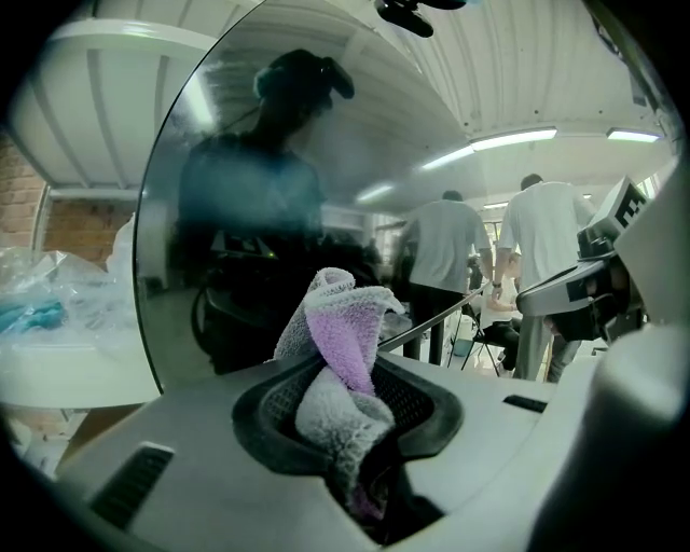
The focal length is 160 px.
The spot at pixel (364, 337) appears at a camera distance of 8.5cm.
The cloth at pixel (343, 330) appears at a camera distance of 8.1cm.
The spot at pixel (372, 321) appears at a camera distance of 8.5cm.
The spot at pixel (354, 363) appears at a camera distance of 8.1cm.
